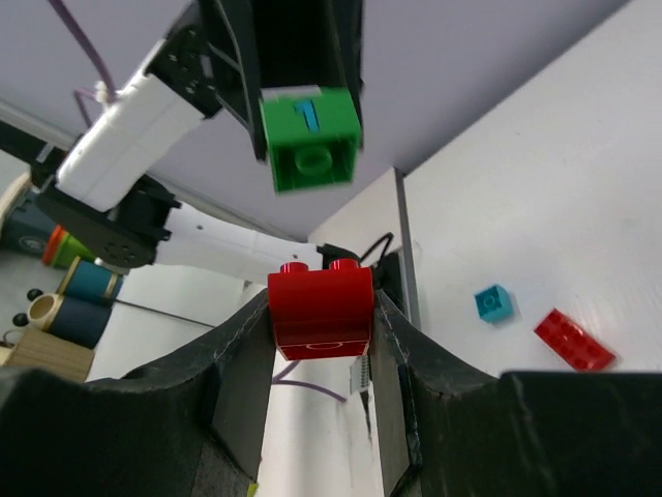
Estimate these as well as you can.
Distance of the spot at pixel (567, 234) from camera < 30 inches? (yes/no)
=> yes
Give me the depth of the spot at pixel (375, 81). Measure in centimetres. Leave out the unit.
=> 64.1
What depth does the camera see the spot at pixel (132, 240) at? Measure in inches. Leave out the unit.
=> 16.7
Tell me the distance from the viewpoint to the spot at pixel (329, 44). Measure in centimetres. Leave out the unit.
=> 16.4
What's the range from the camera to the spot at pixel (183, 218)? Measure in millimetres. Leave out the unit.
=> 465
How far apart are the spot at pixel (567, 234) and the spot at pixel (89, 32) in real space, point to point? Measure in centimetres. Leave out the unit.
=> 69.6
